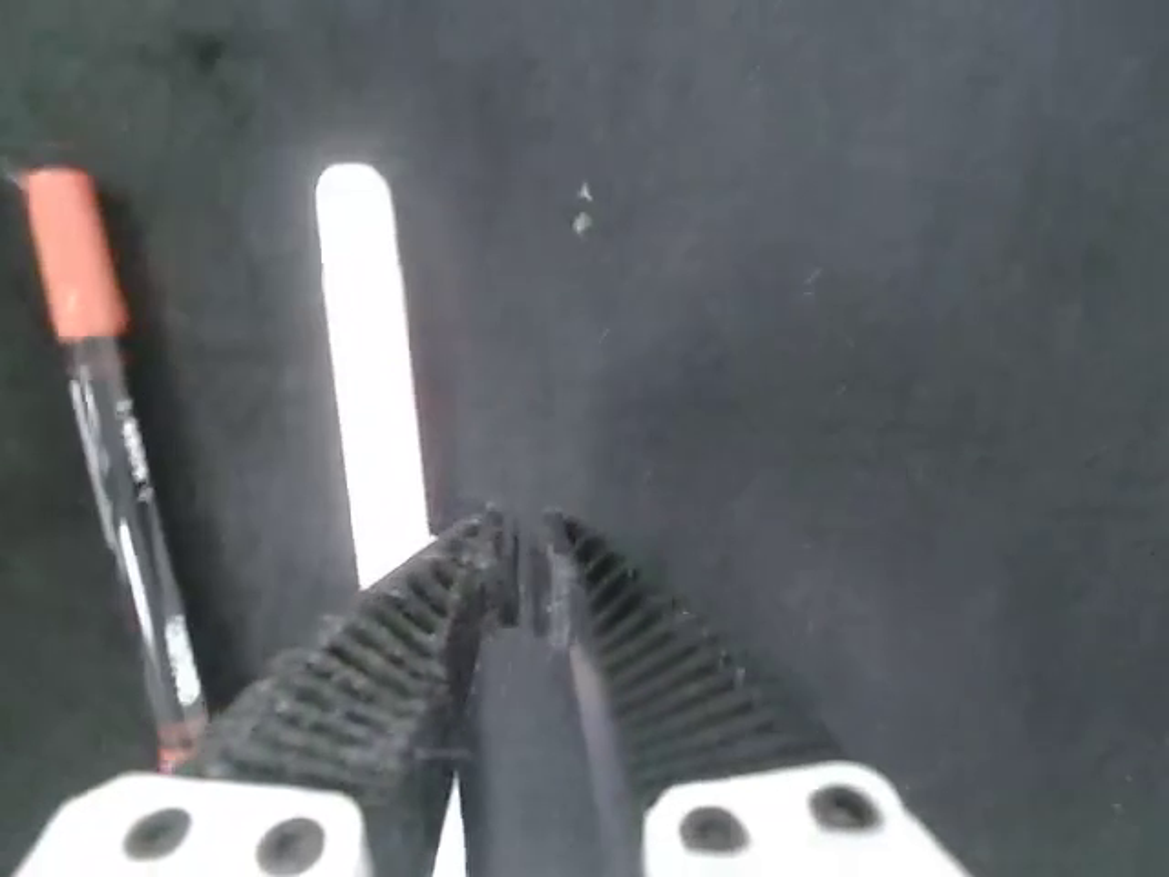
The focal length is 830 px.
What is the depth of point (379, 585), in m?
0.112
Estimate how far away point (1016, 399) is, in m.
0.142
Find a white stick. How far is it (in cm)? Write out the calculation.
Location: (375, 366)
Endpoints: (333, 378), (411, 369)
Apparent size = √((411 - 333)² + (378 - 369)²) = 79 px
True size ≈ 1.3 cm
Depth = focal length × true size / apparent size = 830 × 1.3 / 79 = 13.7 cm
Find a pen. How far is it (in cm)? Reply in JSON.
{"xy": [110, 441], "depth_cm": 13.6}
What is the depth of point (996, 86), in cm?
13.1
